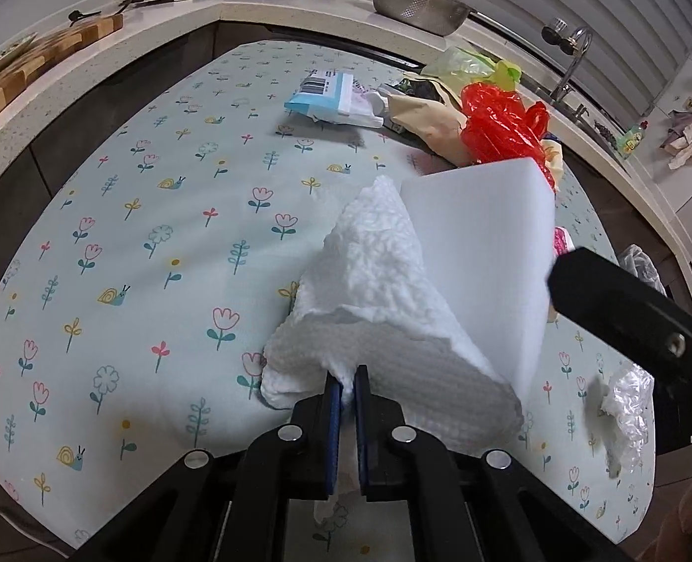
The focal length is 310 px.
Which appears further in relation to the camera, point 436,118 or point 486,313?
point 436,118

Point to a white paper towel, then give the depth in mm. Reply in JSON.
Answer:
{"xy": [386, 290], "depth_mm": 103}

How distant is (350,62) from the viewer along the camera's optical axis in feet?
1.387

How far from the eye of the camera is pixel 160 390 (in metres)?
0.125

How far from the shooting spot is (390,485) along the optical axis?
0.060 metres

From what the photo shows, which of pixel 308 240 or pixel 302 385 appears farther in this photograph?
pixel 308 240

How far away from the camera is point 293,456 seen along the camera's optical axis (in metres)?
0.068

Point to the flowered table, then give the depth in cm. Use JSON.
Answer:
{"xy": [148, 270], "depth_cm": 15.5}

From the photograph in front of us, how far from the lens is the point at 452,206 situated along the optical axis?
0.112 metres

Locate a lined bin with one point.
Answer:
(642, 265)

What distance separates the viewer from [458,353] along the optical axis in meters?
0.088

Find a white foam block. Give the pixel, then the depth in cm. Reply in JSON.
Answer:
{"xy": [485, 260], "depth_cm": 9.8}

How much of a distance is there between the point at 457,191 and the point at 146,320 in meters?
0.166

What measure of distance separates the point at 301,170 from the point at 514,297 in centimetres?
19.2

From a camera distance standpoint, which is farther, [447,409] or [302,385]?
[302,385]

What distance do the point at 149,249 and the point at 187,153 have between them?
0.332 feet

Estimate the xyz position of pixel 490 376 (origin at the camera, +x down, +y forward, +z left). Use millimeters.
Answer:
(29, 84, -45)

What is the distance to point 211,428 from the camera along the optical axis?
124mm

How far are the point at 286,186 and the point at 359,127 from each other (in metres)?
0.129

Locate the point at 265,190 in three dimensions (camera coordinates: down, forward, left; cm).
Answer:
(-6.6, 21.0, 5.8)

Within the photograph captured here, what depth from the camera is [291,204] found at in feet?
0.685
